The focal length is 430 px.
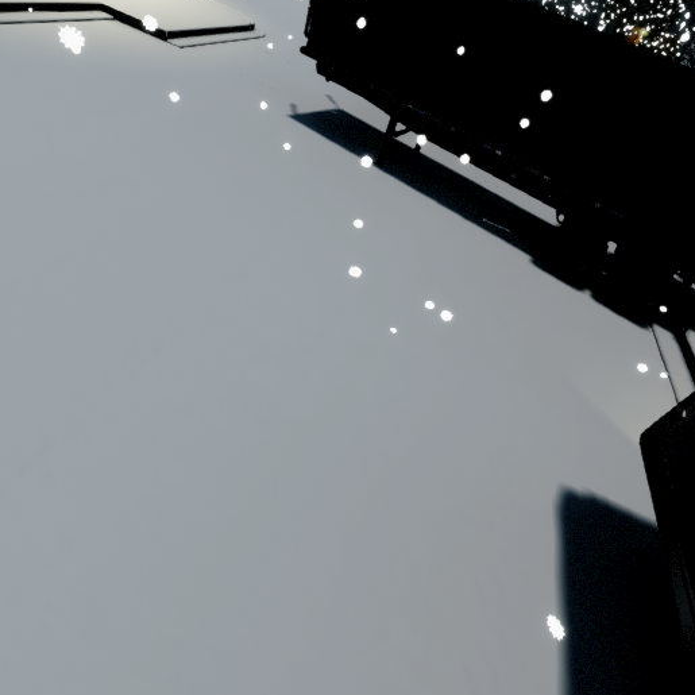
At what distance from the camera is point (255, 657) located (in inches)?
120

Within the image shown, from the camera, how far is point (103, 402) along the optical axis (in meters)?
3.97

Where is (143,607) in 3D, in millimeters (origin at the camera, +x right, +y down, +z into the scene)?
(-1347, 1719, 3084)

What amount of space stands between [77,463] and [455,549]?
3.21m

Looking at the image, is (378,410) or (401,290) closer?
(378,410)

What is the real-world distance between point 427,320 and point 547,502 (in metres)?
2.66

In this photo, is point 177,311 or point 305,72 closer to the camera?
point 177,311

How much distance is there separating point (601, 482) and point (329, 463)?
3.13m

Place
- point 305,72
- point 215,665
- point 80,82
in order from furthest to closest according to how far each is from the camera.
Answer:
1. point 305,72
2. point 80,82
3. point 215,665

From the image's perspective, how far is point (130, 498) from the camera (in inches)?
138

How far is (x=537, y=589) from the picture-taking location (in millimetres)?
3862

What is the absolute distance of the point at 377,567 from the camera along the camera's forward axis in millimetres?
3633

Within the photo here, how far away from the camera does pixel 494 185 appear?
10.5 m

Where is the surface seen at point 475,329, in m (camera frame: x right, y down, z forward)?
(1.87, -0.27, 6.17)

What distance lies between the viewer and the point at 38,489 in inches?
133

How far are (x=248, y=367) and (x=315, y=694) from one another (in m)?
2.75

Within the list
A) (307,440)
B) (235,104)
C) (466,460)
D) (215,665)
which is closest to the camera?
(215,665)

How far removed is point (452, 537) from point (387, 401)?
1493 millimetres

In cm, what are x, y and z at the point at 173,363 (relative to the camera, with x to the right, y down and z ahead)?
(-173, 14, 443)

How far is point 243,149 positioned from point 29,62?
441cm

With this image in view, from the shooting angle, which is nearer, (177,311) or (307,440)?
(307,440)

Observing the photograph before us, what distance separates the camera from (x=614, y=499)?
4741mm

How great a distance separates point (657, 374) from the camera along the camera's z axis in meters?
6.66
